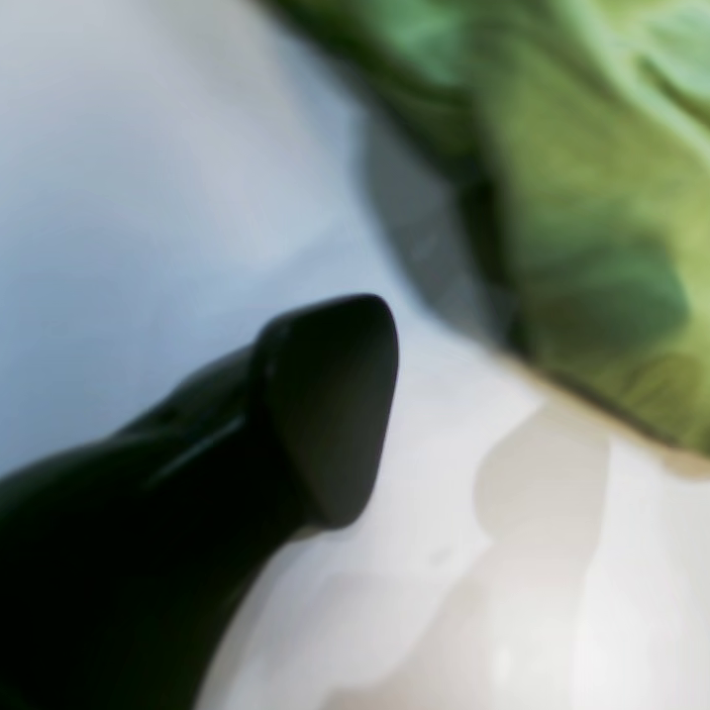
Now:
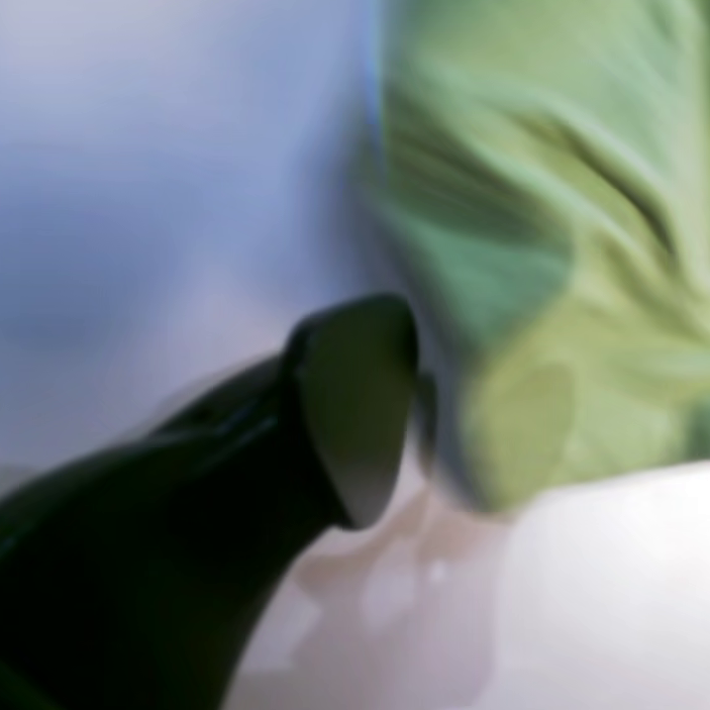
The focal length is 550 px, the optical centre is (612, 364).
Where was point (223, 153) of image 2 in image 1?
out of view
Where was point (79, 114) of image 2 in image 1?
out of view
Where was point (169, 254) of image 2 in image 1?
out of view
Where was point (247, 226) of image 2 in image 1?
out of view
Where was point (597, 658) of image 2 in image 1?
out of view
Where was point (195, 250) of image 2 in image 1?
out of view
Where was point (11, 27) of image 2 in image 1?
out of view
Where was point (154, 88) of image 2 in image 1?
out of view
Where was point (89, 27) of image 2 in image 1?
out of view
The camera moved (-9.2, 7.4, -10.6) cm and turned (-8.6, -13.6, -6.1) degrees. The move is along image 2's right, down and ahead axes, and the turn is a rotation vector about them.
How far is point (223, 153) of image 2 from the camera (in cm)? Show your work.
Match in image 1: out of view, so can't triangulate
Estimated depth ~ 13.8 cm
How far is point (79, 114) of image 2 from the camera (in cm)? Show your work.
Match in image 1: out of view, so can't triangulate
Estimated depth ~ 12.4 cm
